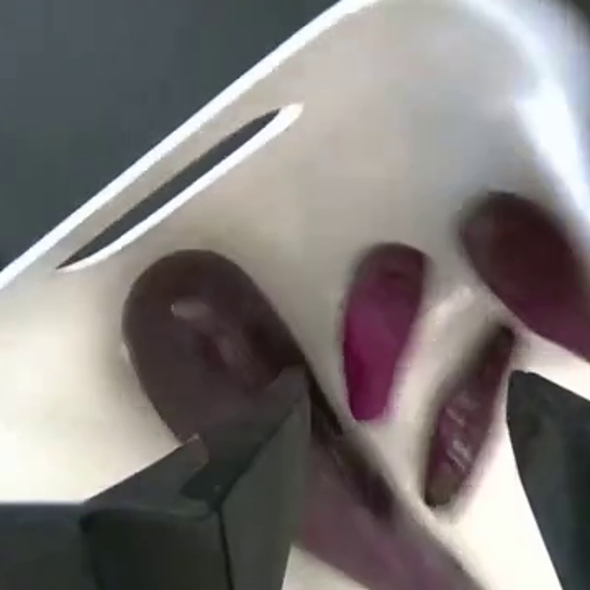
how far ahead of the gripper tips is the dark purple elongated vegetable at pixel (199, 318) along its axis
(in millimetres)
Close to 38mm.
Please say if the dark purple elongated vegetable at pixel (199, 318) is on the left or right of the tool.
Going by the photo, left.
